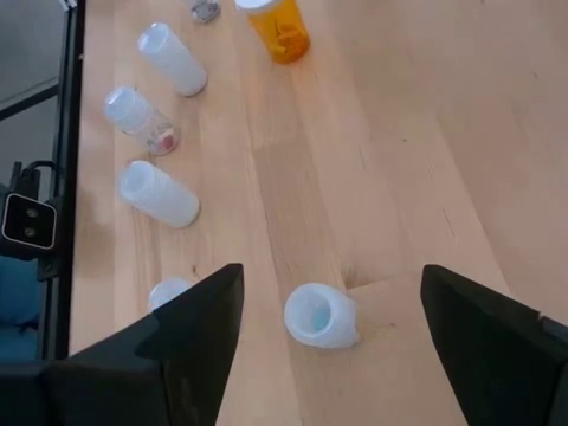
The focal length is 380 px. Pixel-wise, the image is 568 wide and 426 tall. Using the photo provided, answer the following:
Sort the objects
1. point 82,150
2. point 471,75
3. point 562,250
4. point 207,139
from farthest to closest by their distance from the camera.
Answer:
1. point 82,150
2. point 207,139
3. point 471,75
4. point 562,250

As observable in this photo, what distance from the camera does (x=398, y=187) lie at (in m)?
0.27

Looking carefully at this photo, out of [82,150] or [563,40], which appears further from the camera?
[82,150]

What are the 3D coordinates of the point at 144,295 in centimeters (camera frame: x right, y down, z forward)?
(-11.1, 6.6, 31.2)

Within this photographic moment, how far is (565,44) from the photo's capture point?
257 mm

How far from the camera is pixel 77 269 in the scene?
1.144 ft

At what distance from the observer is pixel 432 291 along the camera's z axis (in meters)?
0.10

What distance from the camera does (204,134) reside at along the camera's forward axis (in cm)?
34.7

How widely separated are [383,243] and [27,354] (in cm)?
48.0

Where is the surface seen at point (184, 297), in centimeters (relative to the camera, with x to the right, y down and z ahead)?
(-2.1, 1.8, 8.1)

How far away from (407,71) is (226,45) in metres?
0.18

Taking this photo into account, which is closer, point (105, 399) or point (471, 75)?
point (105, 399)

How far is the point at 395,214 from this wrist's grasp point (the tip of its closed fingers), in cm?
16.4

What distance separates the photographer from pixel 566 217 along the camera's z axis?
22.2 centimetres

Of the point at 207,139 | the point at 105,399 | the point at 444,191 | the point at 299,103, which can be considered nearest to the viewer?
the point at 105,399

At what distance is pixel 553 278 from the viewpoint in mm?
214

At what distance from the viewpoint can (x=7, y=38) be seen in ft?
7.53

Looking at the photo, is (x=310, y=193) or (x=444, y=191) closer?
(x=444, y=191)

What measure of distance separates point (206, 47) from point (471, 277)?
12.64 inches

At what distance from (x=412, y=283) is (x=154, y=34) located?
0.28 metres

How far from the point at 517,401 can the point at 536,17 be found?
1.009ft

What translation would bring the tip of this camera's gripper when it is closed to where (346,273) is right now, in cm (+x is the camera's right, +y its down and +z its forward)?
(2.7, 2.3, 15.0)

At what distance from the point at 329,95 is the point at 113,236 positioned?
22.4 cm

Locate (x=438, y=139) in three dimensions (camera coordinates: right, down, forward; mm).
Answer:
(110, -53, 267)

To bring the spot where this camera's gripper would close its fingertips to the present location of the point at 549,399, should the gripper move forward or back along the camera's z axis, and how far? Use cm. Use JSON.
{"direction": "back", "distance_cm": 4.9}

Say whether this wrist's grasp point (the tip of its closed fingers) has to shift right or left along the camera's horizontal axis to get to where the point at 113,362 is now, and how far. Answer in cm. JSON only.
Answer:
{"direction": "left", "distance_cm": 4.0}

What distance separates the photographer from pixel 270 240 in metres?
0.29
